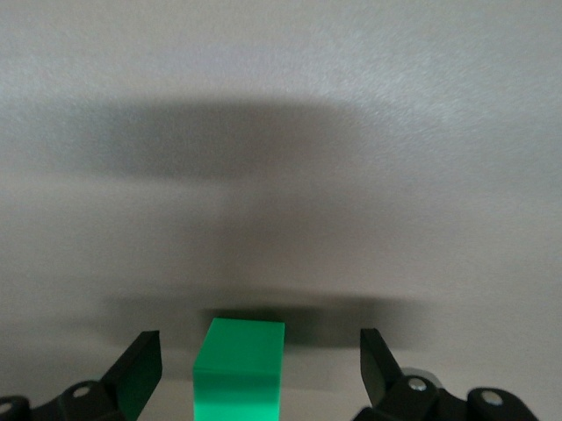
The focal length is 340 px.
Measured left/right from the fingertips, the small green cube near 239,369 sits 0.6 centimeters left.
